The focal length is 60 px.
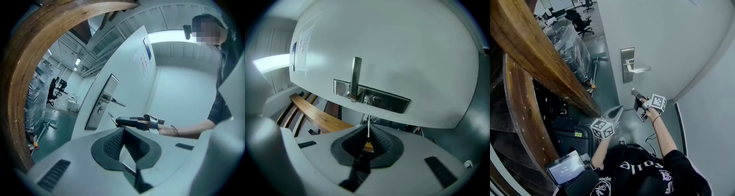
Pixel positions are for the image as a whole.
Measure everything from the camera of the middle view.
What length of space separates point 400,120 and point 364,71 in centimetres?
28.2

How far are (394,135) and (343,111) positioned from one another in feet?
7.640

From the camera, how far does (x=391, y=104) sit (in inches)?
8.84

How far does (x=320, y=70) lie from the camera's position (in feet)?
0.769

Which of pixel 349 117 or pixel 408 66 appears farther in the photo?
pixel 349 117

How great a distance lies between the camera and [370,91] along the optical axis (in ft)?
0.726

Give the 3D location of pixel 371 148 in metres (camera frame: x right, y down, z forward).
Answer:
(0.024, 0.402, 0.374)

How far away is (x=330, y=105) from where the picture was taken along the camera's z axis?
89.1cm

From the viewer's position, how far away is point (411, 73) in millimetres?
167

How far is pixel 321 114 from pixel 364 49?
702mm

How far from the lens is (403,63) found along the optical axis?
162mm

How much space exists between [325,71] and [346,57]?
0.447 feet

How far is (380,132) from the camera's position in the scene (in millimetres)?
75

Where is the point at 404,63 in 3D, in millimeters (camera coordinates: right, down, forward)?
(123, -116, 160)

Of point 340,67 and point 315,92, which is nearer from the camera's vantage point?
point 340,67

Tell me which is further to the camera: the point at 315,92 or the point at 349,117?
the point at 349,117

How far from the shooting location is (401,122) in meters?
0.261

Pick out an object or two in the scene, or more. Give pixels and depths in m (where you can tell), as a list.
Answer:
- handle (357, 78): 0.154 m
- key blade (368, 127)
- keyhole (376, 100): 0.230 m
